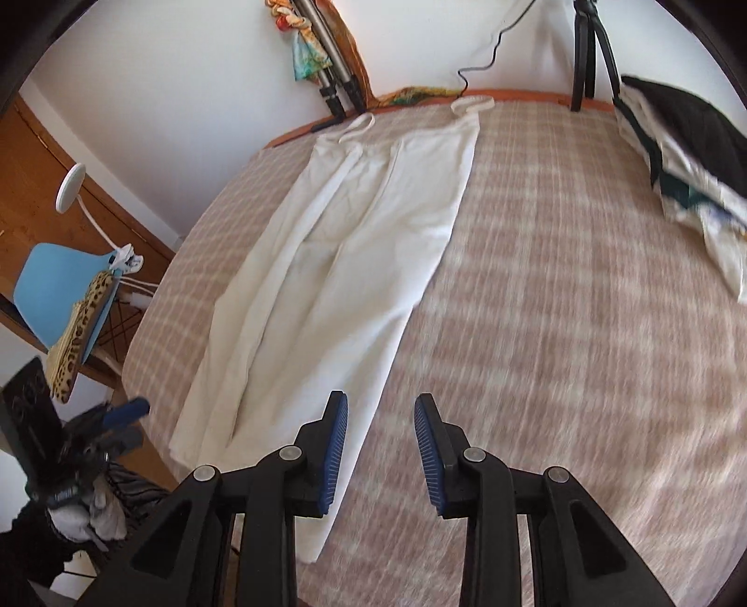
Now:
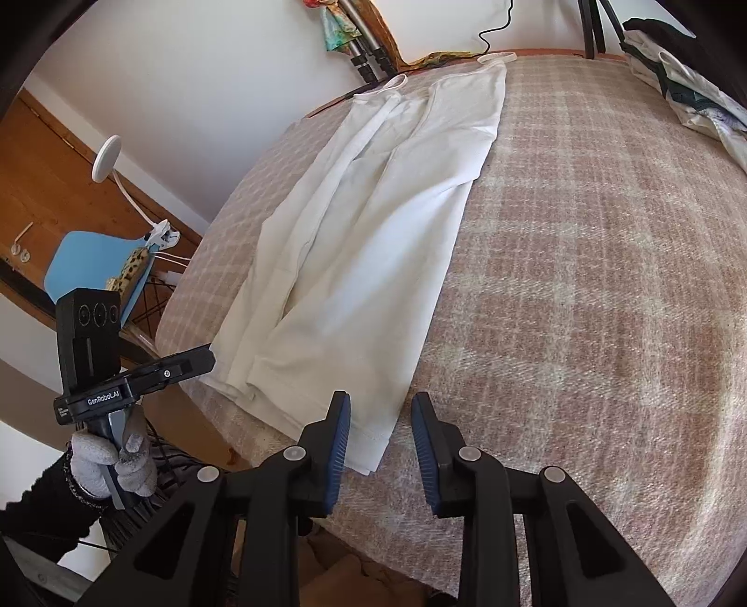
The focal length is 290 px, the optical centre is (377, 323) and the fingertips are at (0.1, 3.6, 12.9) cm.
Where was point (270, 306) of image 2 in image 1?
[225, 410]
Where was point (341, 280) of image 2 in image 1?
[284, 410]
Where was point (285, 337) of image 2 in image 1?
[243, 449]
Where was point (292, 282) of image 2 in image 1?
[243, 386]
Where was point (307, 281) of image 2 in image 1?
[256, 389]
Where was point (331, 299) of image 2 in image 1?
[275, 427]
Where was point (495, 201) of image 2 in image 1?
[432, 335]
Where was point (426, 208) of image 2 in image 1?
[361, 343]
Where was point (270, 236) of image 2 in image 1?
[222, 320]
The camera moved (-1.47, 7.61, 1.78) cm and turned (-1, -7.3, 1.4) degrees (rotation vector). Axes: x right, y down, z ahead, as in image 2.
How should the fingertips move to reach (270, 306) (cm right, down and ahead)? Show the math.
Same point in image 1: (225, 410)
Lens distortion: too large to triangulate
Depth ~ 19.6 cm
Right of the camera ~ -7.6 cm
Down from the camera ~ -1.2 cm
Offset = (right, down, depth) - fingertips = (-7.6, -1.2, 19.6) - (0.1, 3.6, 12.9) = (-7.7, -4.8, 6.7) cm
Would the fingertips close on that exact spot? no
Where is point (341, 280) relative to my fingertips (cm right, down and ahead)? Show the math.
Same point in image 1: (284, 410)
Lens distortion: small
Without the rotation = (284, 410) rotated by (1, 7.3, -1.4) degrees = (326, 404)
Disparity in y = 404 - 280 = 124 px
Pixels from centre = 404 - 323 = 81 px
Depth = (focal length * move down - pixels from centre * move ahead) / disparity = (290 * 7.61 - 81 * 1.78) / 124 = (2206.9 - 144.18) / 124 = 2062.72 / 124 = 16.6 cm
Right of the camera = (x - centre x) * depth / focal length = (341 - 377) * 16.6 / 290 = -2.1 cm
Down from the camera = (y - centre y) * depth / focal length = (280 - 323) * 16.6 / 290 = -2.5 cm
Offset = (right, down, depth) - fingertips = (-2.1, -2.5, 16.6) - (0.1, 3.6, 12.9) = (-2.2, -6.1, 3.7) cm
Would the fingertips close on that exact spot? no
